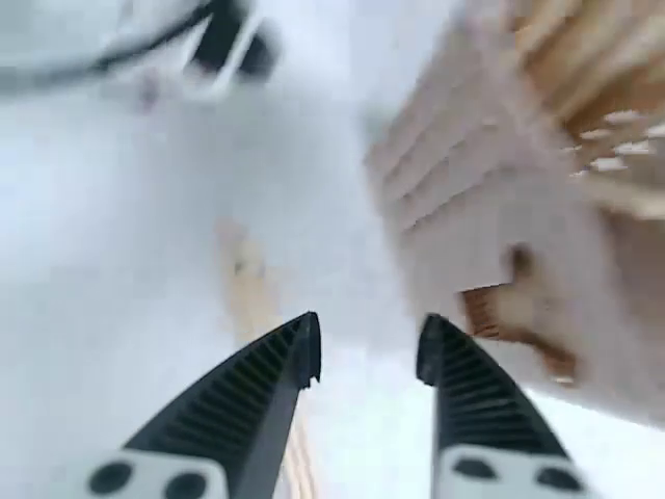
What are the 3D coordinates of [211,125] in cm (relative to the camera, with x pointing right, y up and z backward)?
(-7.6, 7.2, -27.1)

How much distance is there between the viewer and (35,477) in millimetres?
224

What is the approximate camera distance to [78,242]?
0.243m

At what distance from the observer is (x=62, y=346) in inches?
9.21

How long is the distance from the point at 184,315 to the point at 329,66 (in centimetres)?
17.5

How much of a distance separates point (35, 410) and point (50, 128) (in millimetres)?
146

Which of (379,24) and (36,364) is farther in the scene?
(379,24)

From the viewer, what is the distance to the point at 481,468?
74 millimetres

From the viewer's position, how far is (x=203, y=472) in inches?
2.95

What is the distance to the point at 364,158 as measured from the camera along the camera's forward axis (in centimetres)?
28.5

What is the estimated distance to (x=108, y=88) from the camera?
26.2 centimetres

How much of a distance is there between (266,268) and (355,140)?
0.096 metres

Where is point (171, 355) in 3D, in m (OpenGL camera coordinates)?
(-0.088, -0.054, -0.242)

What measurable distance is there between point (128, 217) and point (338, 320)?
126 mm

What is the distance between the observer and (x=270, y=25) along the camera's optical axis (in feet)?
0.961
